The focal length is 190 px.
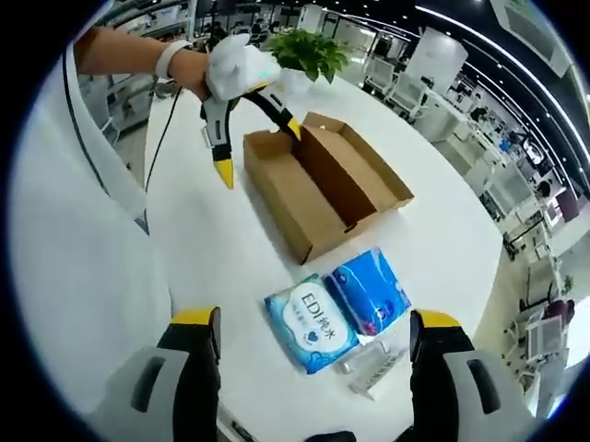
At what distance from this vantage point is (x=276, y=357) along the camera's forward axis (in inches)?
10.29

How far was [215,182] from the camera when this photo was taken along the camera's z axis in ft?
1.34

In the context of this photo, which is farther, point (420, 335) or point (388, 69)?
point (388, 69)

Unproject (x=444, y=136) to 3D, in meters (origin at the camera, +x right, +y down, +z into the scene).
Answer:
(2.541, -1.621, 2.692)

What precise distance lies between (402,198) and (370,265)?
0.23 meters

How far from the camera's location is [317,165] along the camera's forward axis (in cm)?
43.3

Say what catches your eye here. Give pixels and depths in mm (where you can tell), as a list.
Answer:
- box (318,188): 453 mm
- clear tube (373,365)
- EDI pack (309,322): 251 mm
- potted plant (309,56): 553 mm

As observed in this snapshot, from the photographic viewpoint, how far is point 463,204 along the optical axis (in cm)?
60.8

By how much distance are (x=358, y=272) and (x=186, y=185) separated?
0.41 metres

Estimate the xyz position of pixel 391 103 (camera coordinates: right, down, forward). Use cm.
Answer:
(135.1, -195.9, 251.6)

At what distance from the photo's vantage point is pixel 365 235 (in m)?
0.42

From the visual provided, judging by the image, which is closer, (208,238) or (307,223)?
(208,238)

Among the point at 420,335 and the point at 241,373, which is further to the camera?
the point at 241,373

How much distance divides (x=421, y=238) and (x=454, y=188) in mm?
426

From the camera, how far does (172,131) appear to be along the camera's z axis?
47.6cm

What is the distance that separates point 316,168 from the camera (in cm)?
43.9

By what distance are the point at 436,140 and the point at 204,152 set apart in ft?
11.81

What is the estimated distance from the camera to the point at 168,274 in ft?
0.93
